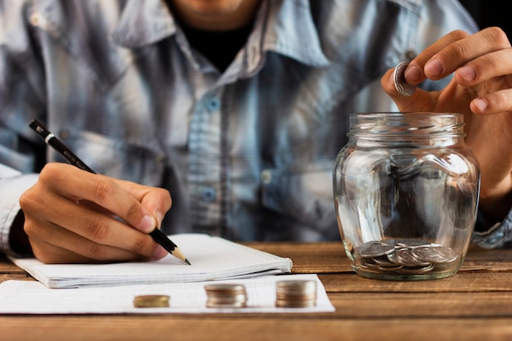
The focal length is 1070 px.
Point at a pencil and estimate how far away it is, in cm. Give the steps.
Pixel: (85, 167)
Endpoints: (31, 121), (190, 263)
Size in pixels = sqrt((190 - 31)^2 + (263 - 121)^2) = 213 px
Real size: about 14.1 cm
Depth = focal length * real size / size in pixels = 1070 * 14.1 / 213 = 70.8 cm
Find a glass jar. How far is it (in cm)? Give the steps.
Pixel: (406, 194)
Endpoints: (406, 114), (406, 279)
Size in pixels = 279 - 114 = 165 px
Real size: about 10.0 cm
Depth = focal length * real size / size in pixels = 1070 * 10.0 / 165 = 64.8 cm
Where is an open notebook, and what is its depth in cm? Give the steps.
Pixel: (165, 268)
Endpoints: (18, 266), (288, 258)
Size in pixels = sqrt((288 - 18)^2 + (266 - 258)^2) = 270 px
Real size: about 16.7 cm
Depth = focal length * real size / size in pixels = 1070 * 16.7 / 270 = 66.2 cm
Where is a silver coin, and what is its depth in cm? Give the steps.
Pixel: (434, 254)
Endpoints: (412, 252), (456, 256)
Size in pixels = sqrt((456 - 412)^2 + (256 - 252)^2) = 44 px
Real size: about 2.7 cm
Depth = focal length * real size / size in pixels = 1070 * 2.7 / 44 = 65.7 cm
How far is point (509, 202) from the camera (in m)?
0.786
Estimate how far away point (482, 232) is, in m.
0.767
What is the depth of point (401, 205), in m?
0.642
